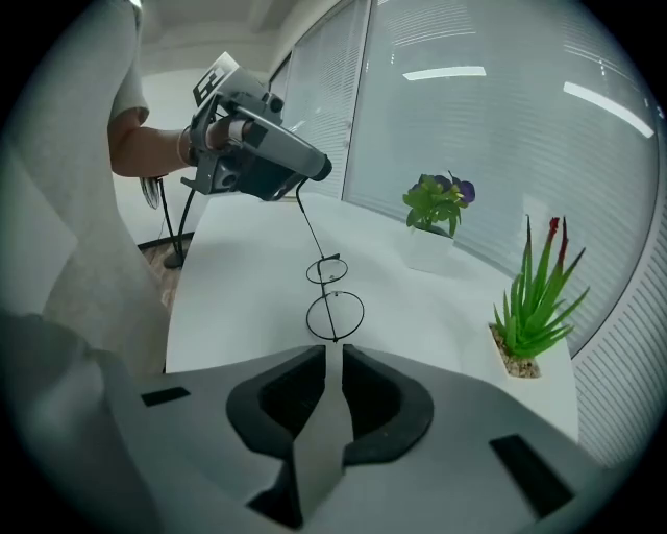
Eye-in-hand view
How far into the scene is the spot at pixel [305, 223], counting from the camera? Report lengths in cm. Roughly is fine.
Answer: 37 centimetres
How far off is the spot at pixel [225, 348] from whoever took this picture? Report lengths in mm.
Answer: 104 millimetres
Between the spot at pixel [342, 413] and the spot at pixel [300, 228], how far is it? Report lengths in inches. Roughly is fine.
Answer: 13 inches
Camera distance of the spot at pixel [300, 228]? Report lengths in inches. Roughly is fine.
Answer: 13 inches
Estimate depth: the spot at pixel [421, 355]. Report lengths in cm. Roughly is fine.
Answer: 12 centimetres
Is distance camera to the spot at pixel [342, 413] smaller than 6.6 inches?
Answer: yep
